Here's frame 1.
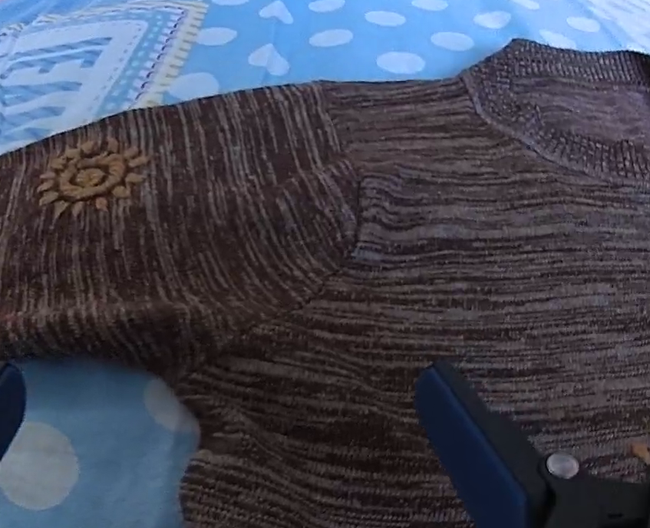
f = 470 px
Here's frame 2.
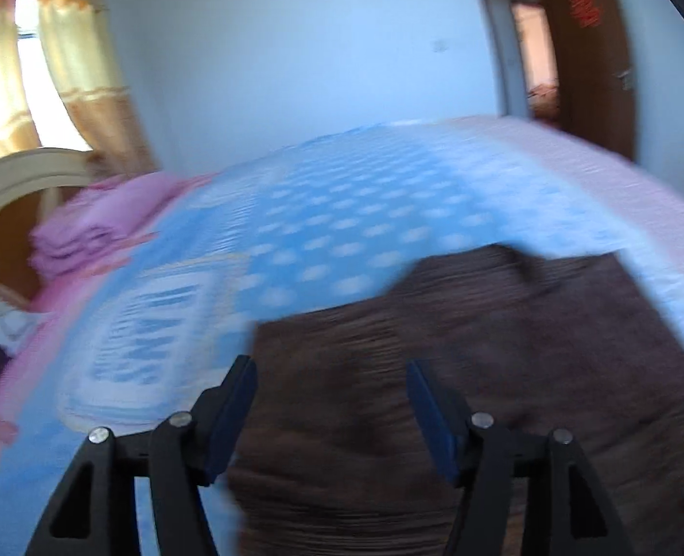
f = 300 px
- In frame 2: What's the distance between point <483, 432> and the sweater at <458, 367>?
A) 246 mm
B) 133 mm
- B
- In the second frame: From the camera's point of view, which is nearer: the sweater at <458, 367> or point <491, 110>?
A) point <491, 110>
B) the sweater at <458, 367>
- B
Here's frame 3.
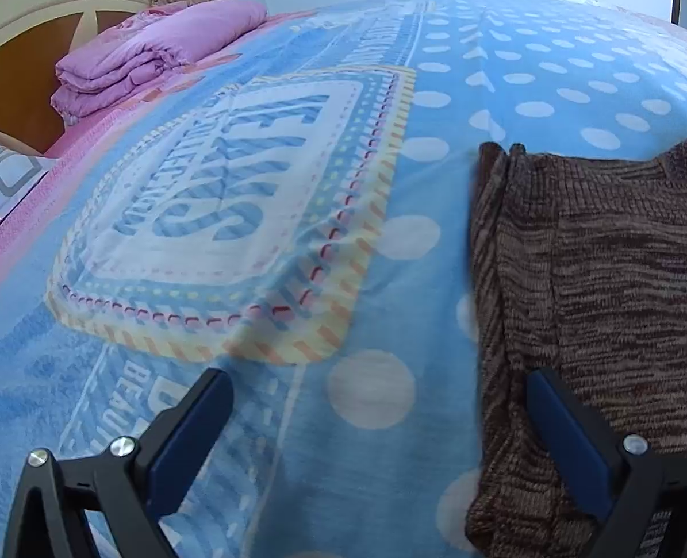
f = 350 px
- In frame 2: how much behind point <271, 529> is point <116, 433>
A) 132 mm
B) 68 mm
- B
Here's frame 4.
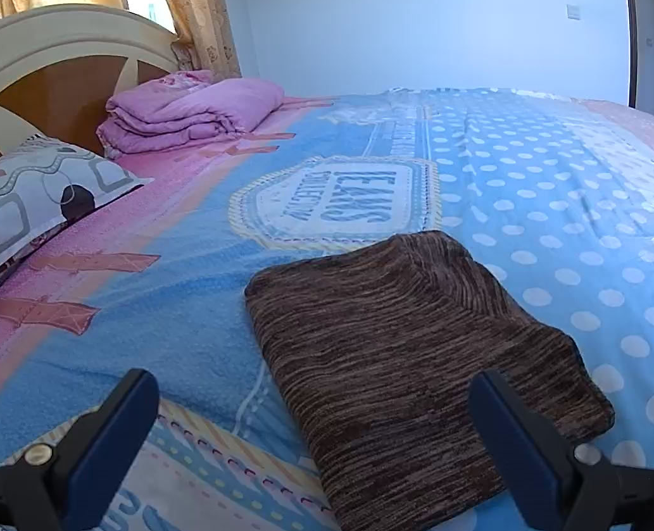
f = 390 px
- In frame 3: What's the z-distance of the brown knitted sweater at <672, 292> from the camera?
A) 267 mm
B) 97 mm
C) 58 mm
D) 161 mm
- B
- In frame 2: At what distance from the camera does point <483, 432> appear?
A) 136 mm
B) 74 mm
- B
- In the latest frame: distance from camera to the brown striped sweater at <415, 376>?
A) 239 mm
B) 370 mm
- A
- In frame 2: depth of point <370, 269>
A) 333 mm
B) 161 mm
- A
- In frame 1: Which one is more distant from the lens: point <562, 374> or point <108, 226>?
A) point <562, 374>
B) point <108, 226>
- B
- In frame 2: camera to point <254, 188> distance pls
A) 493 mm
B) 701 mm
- B
